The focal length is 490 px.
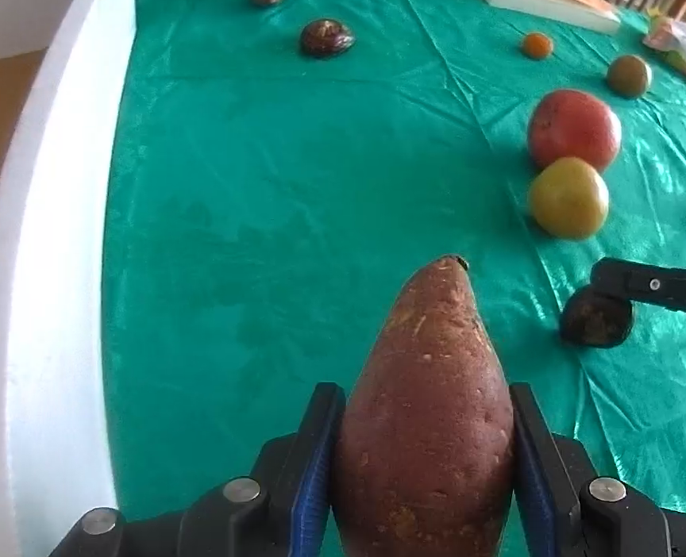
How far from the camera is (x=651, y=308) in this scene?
0.903 ft

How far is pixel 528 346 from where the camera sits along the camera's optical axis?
24.8 centimetres

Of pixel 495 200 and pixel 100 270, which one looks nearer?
pixel 100 270

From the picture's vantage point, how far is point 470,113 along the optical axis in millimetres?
359

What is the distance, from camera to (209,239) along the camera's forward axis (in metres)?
0.26

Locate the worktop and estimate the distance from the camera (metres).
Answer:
[284,190], 0.285 metres

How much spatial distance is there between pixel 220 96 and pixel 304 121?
0.217 feet

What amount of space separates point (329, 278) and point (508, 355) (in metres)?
0.10

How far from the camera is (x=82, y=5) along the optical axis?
20.0 cm

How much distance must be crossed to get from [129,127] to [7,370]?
9.30 inches

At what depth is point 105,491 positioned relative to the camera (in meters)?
0.17

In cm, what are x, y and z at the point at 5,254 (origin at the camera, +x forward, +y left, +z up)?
(12.0, 10.1, 0.6)

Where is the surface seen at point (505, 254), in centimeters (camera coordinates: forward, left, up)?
(28.2, -9.7, 1.5)

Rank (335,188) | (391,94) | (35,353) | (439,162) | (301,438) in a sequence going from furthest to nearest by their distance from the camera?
(391,94), (439,162), (335,188), (35,353), (301,438)

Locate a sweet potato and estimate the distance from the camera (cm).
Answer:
(427, 444), 9.0 cm

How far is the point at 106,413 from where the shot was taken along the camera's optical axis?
7.78 inches

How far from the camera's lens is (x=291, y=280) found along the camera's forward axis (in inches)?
9.89

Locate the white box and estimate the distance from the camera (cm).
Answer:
(46, 238), 14.9 cm

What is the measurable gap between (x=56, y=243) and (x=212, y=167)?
0.14 meters

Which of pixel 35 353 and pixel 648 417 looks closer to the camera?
pixel 35 353
